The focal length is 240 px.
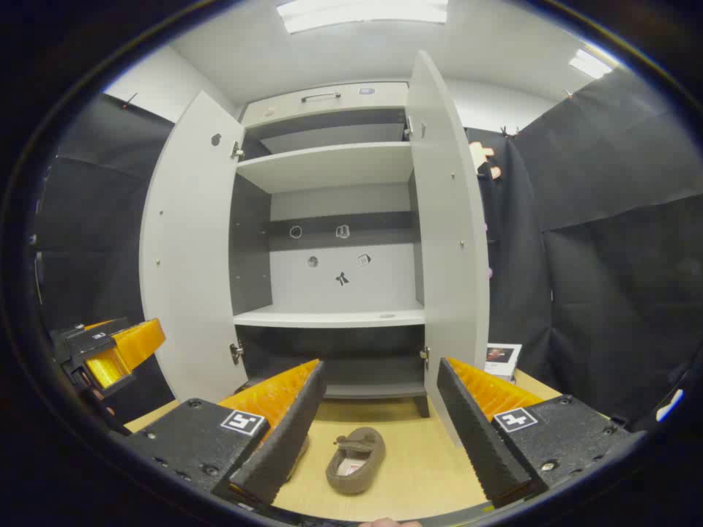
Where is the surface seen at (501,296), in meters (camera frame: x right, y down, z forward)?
(0.717, 0.176, 0.947)

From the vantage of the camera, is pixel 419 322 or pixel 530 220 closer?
pixel 419 322

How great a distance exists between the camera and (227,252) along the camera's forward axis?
0.521 metres

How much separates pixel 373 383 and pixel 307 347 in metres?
0.324

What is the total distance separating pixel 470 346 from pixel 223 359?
0.504m

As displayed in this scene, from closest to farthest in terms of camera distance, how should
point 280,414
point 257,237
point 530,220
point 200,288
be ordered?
point 280,414 < point 200,288 < point 257,237 < point 530,220

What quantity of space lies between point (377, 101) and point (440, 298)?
0.595 m

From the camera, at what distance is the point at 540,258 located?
35.17 inches

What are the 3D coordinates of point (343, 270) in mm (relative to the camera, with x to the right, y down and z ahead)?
(-28, 25, 759)

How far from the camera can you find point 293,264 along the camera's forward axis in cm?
78.2

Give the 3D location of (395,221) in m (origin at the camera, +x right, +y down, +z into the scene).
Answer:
(0.139, -0.155, 0.736)

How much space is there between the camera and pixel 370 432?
39.4cm

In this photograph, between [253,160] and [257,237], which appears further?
[257,237]

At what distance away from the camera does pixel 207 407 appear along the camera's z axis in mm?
68

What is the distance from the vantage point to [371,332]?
2.405 feet

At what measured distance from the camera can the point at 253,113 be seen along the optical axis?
20.79 inches

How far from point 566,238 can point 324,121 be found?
1153mm

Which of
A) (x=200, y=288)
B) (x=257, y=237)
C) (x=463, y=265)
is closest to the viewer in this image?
(x=463, y=265)

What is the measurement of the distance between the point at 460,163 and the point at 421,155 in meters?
0.213

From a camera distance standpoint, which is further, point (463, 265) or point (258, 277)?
point (258, 277)

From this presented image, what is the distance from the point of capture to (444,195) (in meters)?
0.294

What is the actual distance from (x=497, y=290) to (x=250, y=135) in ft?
4.043

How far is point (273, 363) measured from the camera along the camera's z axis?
0.637 meters
